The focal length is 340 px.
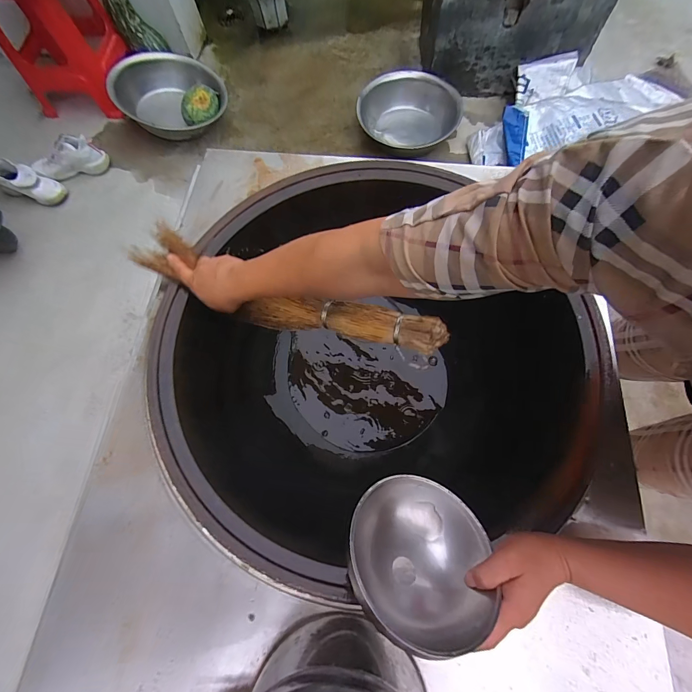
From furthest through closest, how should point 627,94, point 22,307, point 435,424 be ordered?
1. point 627,94
2. point 22,307
3. point 435,424

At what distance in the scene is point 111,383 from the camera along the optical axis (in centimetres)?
115.2

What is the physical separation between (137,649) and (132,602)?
0.152ft

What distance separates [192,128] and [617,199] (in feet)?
5.774

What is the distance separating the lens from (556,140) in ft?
4.420

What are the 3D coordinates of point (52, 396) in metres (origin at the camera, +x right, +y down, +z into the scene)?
(-0.926, 0.162, 1.139)

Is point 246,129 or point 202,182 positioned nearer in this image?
point 202,182

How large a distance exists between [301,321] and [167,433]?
0.227 meters

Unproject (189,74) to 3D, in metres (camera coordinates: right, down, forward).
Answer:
(-0.681, -1.194, 1.534)

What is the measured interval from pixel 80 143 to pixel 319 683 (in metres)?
1.793

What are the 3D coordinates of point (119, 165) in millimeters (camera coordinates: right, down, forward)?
(-929, -746, 1461)

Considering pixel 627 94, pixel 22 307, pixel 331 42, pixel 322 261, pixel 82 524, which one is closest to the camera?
pixel 322 261

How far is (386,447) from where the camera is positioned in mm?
594

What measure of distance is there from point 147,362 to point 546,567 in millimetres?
536

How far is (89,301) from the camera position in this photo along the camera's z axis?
1291mm

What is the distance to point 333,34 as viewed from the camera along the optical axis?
181.0 centimetres

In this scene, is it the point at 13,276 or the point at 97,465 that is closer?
the point at 97,465

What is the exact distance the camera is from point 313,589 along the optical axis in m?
0.386

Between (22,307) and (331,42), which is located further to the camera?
(331,42)

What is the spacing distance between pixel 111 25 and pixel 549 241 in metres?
2.080

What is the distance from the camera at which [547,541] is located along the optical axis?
33.7cm

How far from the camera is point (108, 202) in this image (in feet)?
4.722

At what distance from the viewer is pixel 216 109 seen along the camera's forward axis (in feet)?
4.981
